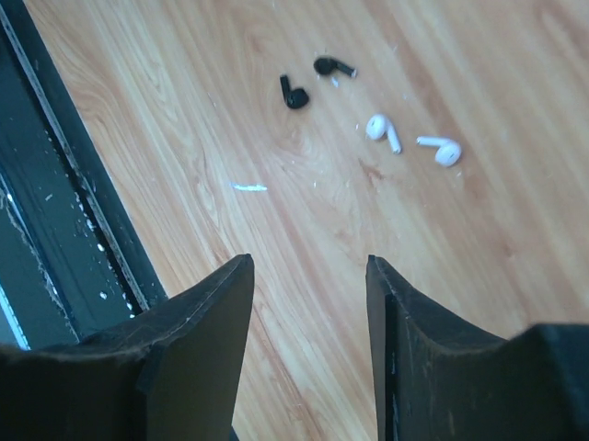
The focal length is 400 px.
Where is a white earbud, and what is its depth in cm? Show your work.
Location: (380, 128)
Edge pixels: (368, 121), (399, 140)
Span in pixels = √((399 - 368)² + (140 - 121)²) = 36 px
Real span ≈ 2.6 cm
Distance from the camera = focal length · real span / span in pixels = 400 · 2.6 / 36 = 28.9 cm
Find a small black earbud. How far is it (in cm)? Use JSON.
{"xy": [296, 96], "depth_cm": 29.9}
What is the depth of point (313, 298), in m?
0.312
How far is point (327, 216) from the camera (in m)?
0.306
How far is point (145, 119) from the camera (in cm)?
33.8
